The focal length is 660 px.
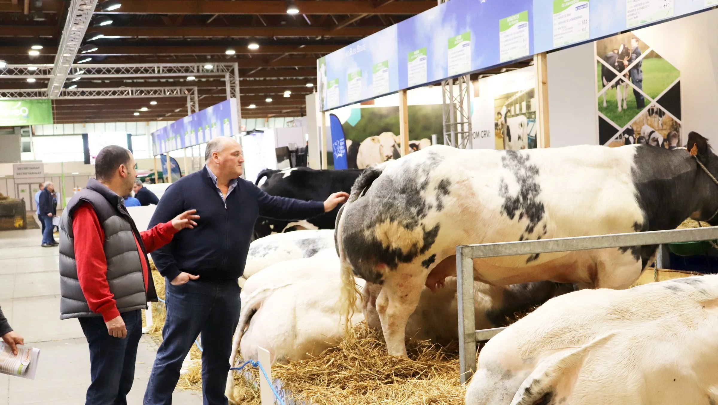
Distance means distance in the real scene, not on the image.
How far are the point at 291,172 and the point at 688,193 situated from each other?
3982 mm

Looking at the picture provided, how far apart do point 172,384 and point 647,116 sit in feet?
19.0

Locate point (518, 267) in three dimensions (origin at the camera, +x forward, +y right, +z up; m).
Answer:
(3.26, 0.79, -0.32)

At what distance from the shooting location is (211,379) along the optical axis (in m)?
3.63

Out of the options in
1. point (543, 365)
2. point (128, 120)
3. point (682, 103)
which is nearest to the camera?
point (543, 365)

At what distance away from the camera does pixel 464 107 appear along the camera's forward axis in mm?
11617

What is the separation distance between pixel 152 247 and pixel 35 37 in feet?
50.2

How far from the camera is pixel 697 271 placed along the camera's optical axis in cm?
411

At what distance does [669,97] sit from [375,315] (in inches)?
197

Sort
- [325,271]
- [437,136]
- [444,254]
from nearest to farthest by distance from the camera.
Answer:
[444,254], [325,271], [437,136]

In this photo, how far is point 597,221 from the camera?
10.7 feet

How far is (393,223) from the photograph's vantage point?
3113mm

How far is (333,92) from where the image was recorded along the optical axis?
8.84 metres

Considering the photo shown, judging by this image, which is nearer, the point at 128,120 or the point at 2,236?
the point at 2,236

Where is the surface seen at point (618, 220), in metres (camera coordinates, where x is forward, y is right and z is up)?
(3.30, 1.30, -0.09)

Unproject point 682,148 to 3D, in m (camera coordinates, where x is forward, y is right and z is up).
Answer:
(3.79, 1.87, 0.31)

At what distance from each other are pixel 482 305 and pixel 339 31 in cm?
1253

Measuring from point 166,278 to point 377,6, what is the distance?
10.4 metres

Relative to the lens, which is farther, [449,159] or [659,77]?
[659,77]

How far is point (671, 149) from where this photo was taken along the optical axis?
371 centimetres

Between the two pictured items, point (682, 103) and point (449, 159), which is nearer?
point (449, 159)

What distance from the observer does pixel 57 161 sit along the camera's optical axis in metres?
39.1

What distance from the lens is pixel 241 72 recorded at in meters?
22.5
